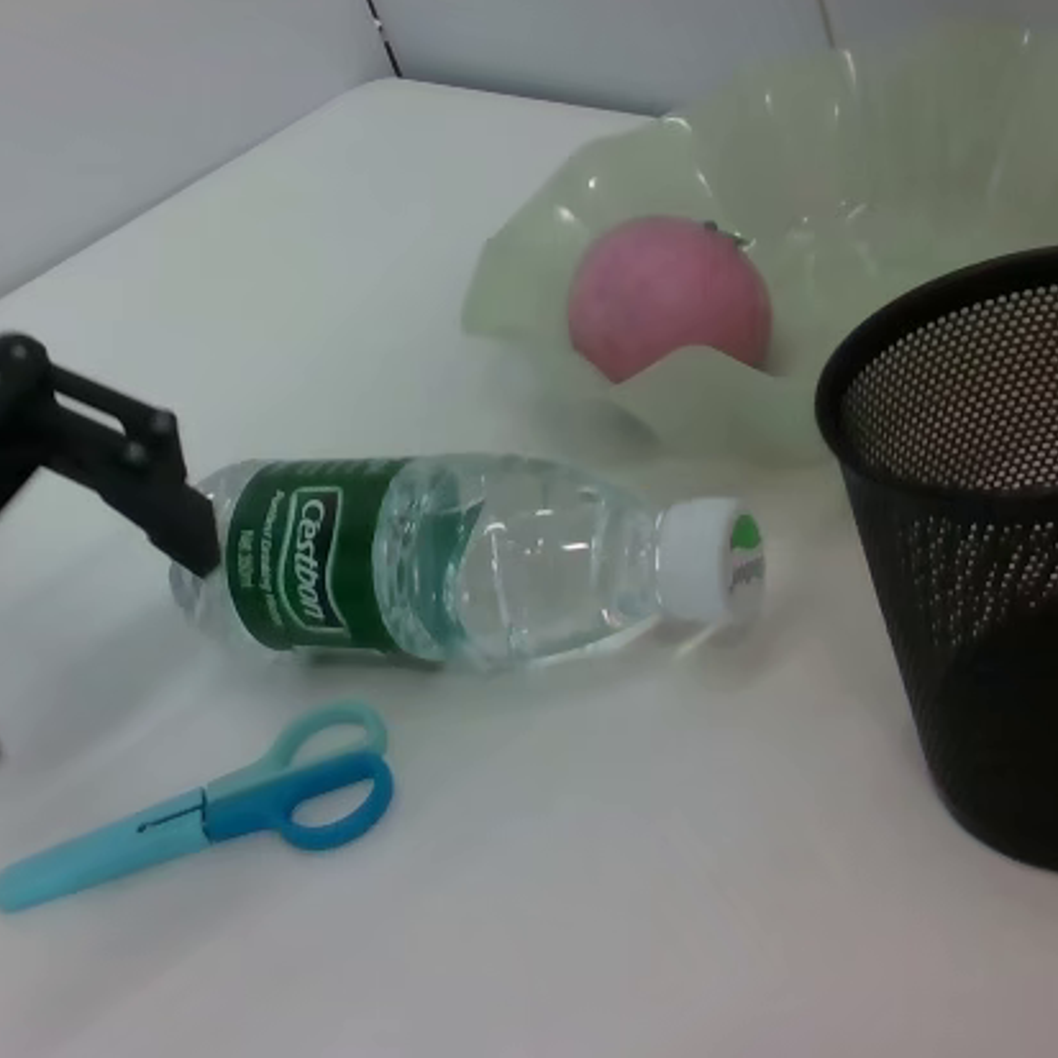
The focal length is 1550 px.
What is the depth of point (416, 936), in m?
0.378
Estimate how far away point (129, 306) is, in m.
0.795
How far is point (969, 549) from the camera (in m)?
0.282
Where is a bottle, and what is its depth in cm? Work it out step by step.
Pixel: (452, 559)
Endpoints: (468, 454), (468, 667)
Size in the image = 667 - 454 = 213 px
Actual size: about 6.0 cm
Distance = focal length * actual size / size in the image = 1550 * 6.0 / 213 = 43.7 cm
